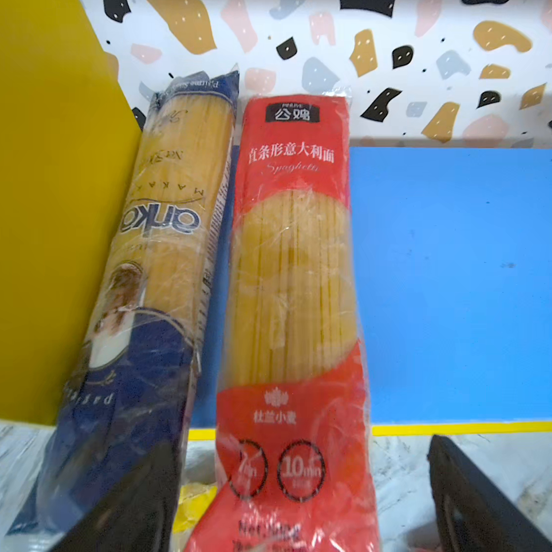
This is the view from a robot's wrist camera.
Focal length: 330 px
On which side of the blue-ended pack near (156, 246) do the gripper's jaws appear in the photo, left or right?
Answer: right
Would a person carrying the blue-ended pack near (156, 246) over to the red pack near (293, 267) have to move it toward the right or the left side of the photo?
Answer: right
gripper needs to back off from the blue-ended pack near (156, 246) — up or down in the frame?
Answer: down
